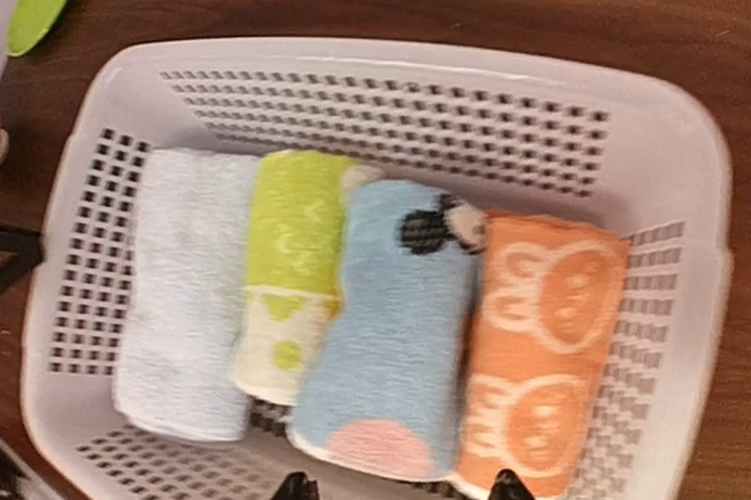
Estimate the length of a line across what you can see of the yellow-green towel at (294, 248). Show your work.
True span ~ 13.1 cm
Edges: (249, 393), (324, 154)
Span in pixels = sqrt((324 - 249)**2 + (393 - 154)**2) = 250 px
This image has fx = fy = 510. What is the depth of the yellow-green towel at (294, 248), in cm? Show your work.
Depth = focal length * true span / span in pixels = 510 * 13.1 / 250 = 26.7 cm
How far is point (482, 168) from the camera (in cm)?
26.4
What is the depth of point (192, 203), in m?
0.282
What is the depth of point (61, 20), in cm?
48.3
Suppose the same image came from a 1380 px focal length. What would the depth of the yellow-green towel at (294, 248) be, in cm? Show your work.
Depth = focal length * true span / span in pixels = 1380 * 13.1 / 250 = 72.3 cm
